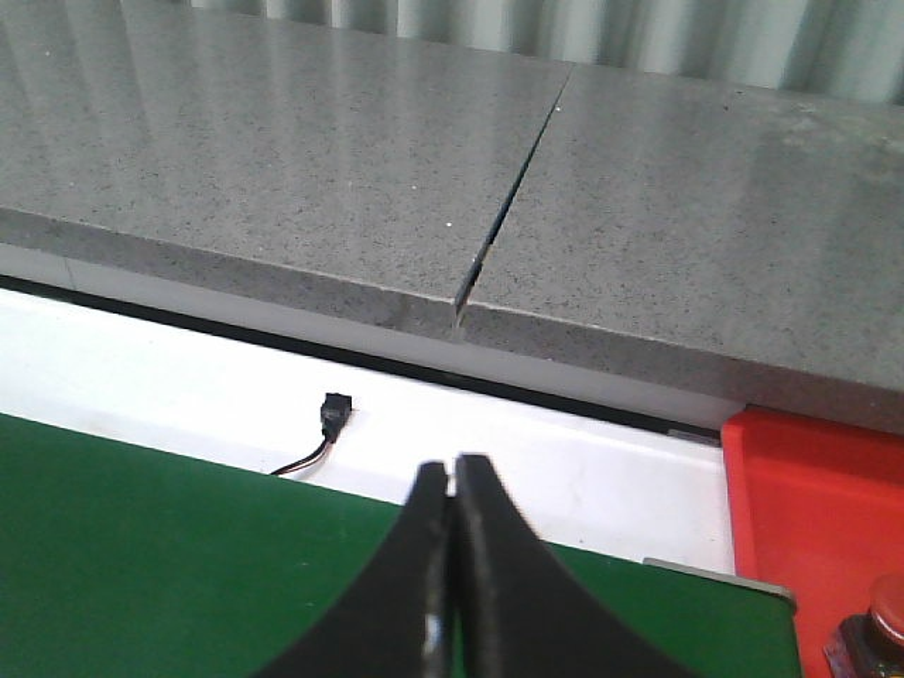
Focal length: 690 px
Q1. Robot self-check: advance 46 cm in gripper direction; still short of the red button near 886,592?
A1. Nope.

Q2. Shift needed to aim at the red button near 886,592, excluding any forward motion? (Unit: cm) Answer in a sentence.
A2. The offset is 22.3 cm right and 18.8 cm down.

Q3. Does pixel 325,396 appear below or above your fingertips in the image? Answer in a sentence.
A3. In the image, pixel 325,396 is above the fingertips.

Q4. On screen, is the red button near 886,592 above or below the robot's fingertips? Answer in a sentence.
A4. The red button near 886,592 appears below the robot's fingertips in the image.

